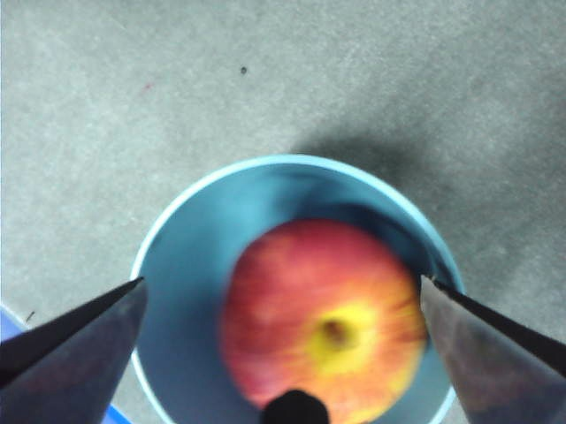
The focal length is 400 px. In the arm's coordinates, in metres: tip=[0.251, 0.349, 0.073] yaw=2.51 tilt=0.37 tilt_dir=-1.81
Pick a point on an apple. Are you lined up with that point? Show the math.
Apple: at (321, 320)
Where the gripper would land: (289, 287)
Error right in the picture ≈ 0.011 m
Error up in the picture ≈ -0.010 m
Picture right, in the arm's axes = (cos(yaw), sin(yaw)) = (cos(2.51), sin(2.51)) = (-0.807, 0.590)
Picture up, in the arm's axes = (-sin(yaw), cos(yaw)) = (-0.590, -0.807)
Move = error right · picture right + error up · picture up = 0.011 · (-0.807, 0.590) + (-0.010) · (-0.590, -0.807) = (-0.003, 0.015) m
Target = tip + move = (0.251, 0.349) + (-0.003, 0.015) = (0.248, 0.364) m
Length of the move = √((-0.003)² + 0.015²) = 0.015 m
Lined up (within 0.02 m)? 0.015 < 0.02, so yes
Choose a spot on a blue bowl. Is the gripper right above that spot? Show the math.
Blue bowl: at (193, 245)
Where the gripper would land: (289, 287)
Error right in the picture ≈ -0.044 m
Error up in the picture ≈ 0.010 m
Picture right, in the arm's axes = (cos(yaw), sin(yaw)) = (cos(2.51), sin(2.51)) = (-0.807, 0.590)
Picture up, in the arm's axes = (-sin(yaw), cos(yaw)) = (-0.590, -0.807)
Move = error right · picture right + error up · picture up = -0.044 · (-0.807, 0.590) + 0.010 · (-0.590, -0.807) = (0.030, -0.034) m
Target = tip + move = (0.251, 0.349) + (0.030, -0.034) = (0.281, 0.315) m
Length of the move = √(0.030² + (-0.034)²) = 0.045 m
Lined up (within 0.02 m)? 0.045 ≥ 0.02, so no
